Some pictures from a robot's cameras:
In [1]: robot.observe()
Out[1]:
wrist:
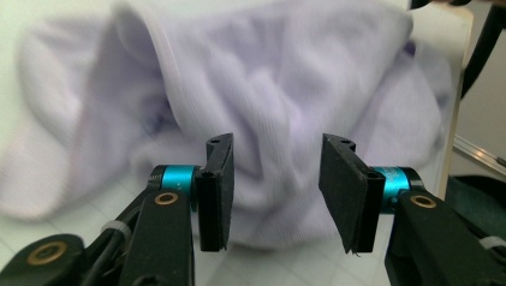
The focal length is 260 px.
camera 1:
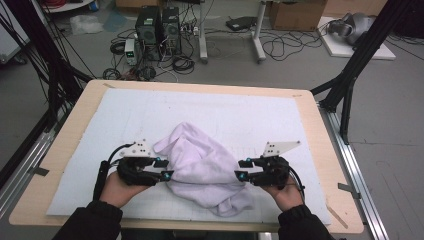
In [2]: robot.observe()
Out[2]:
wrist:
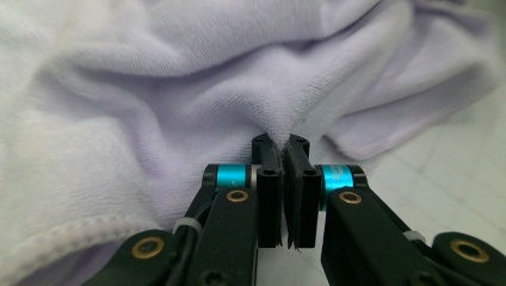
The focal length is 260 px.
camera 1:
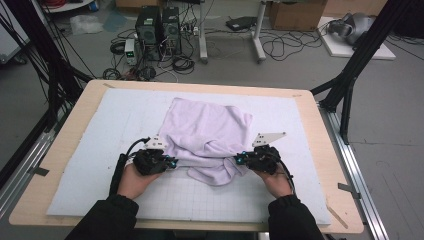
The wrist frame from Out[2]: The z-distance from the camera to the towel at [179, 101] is 126 mm.
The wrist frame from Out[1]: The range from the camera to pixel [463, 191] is 316 mm.
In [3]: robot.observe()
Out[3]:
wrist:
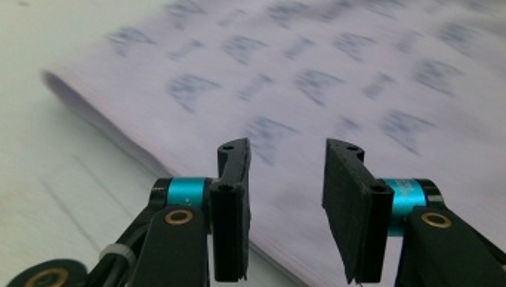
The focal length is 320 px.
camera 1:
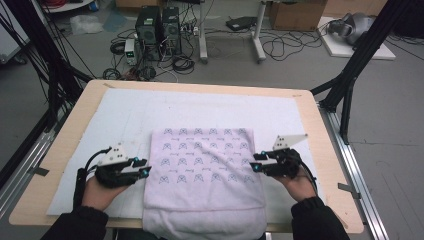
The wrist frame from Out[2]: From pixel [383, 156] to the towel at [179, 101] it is 120 mm.
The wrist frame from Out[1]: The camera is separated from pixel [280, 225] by 159 mm.
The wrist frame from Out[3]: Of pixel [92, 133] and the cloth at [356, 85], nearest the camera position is pixel [92, 133].
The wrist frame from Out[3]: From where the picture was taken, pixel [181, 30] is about 244 mm away.
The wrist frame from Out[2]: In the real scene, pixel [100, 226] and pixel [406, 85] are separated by 160 mm, point to point.
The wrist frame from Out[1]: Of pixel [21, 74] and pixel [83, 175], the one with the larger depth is pixel [21, 74].
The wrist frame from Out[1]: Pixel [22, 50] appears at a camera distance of 217 mm.
